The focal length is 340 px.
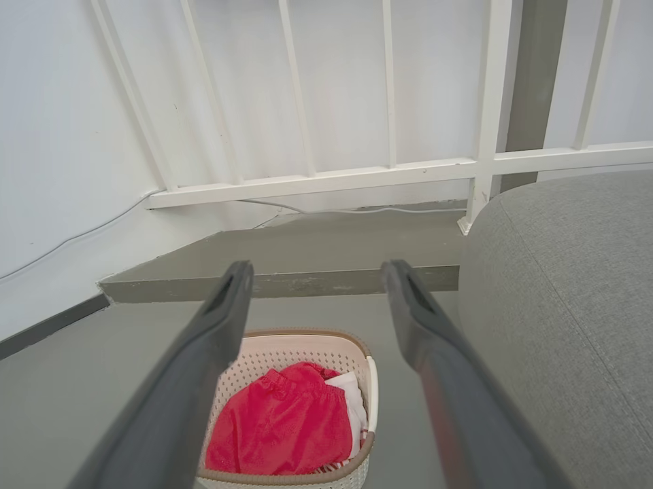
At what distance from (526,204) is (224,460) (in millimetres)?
550

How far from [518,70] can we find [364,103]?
39.6 cm

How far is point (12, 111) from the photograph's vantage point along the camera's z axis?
649 mm

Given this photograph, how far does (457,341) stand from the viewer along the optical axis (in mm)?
77

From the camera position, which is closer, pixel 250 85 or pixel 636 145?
pixel 636 145

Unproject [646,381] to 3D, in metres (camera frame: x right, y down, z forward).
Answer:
(0.215, 0.092, 0.224)

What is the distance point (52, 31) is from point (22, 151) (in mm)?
267

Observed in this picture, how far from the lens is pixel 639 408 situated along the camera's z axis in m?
0.216

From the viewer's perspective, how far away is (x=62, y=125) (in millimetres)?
713

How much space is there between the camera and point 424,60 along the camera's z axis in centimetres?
87.6

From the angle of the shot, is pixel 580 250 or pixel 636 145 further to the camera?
pixel 636 145

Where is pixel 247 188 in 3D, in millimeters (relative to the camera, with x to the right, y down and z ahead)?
(-200, -144, 844)

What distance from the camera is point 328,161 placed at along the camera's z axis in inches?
40.95

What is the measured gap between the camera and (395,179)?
2.617 feet

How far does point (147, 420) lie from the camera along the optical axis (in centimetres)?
5.9

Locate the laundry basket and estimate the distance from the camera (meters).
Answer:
[296,351], 0.567 meters

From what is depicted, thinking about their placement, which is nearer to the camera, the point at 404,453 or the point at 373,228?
the point at 404,453

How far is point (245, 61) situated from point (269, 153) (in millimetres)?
265
